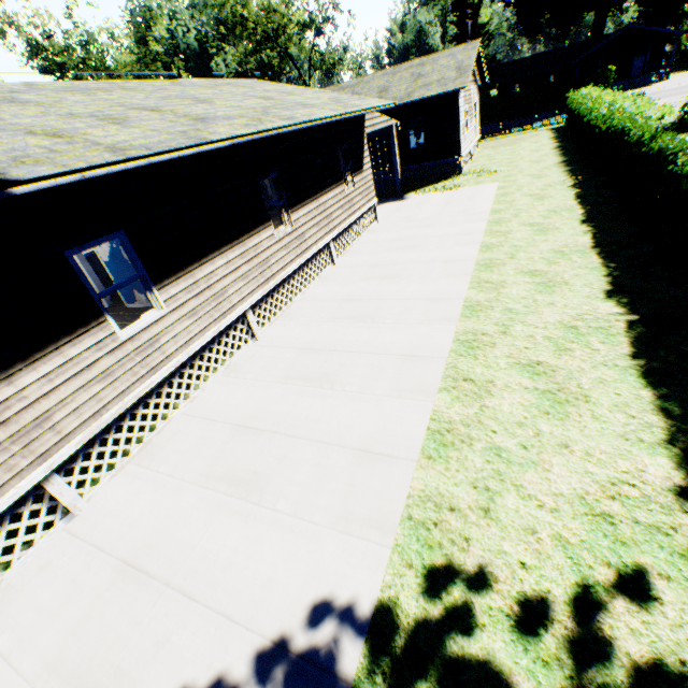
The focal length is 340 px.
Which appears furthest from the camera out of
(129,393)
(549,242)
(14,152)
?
(549,242)

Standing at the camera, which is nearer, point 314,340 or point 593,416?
point 593,416

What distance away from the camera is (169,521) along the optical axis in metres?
5.03

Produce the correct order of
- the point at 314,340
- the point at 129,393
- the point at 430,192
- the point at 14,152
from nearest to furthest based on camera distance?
1. the point at 14,152
2. the point at 129,393
3. the point at 314,340
4. the point at 430,192

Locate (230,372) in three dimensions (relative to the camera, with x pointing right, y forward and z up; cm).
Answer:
(-267, 809, -67)

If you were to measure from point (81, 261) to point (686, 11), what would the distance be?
7821cm

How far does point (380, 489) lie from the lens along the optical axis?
4730 mm

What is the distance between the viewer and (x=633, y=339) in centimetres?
611

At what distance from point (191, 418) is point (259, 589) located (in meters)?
3.86

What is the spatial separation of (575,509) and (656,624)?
1.10m

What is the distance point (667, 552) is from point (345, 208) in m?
12.6

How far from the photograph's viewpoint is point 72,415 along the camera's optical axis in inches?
210

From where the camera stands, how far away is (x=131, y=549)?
4785 mm

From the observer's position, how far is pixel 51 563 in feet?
16.0

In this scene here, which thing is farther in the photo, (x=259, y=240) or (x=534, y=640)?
(x=259, y=240)

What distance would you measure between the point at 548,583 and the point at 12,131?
29.5ft

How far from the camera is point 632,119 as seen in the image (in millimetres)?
12516

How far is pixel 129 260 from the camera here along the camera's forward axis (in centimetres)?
931

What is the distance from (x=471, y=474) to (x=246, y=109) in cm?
980

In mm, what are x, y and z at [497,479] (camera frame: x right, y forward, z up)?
(1999, 4488, -1774)

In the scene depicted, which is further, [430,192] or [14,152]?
[430,192]

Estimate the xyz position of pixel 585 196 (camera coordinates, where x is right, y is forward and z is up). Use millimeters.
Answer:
(9219, 13141, 5646)

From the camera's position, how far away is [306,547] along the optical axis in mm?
4285
